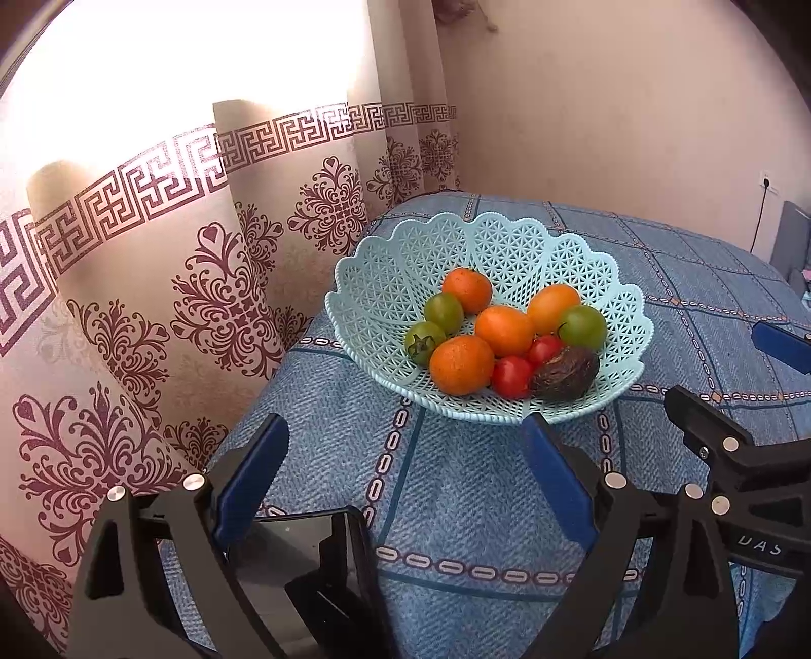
The physical width of the orange at (463,362) comes out to 3.8 cm.
Between the brown fruit at (567,376) and the green tomato at (581,326), the greater distance from the camera belongs to the green tomato.
Between the orange at (463,362) and the pale mint lattice basket at (384,284), the object deeper in the scene is the pale mint lattice basket.
